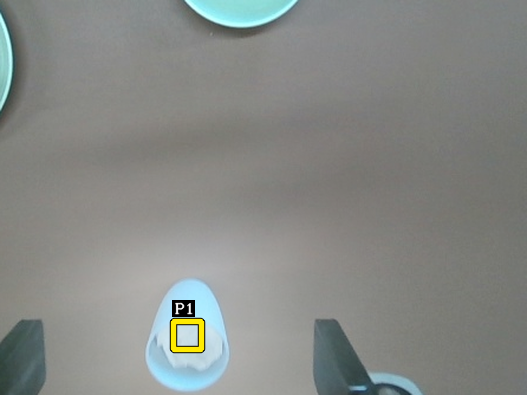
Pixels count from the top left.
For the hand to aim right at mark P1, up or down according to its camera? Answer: down
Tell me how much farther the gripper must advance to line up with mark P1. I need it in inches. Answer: 11.2
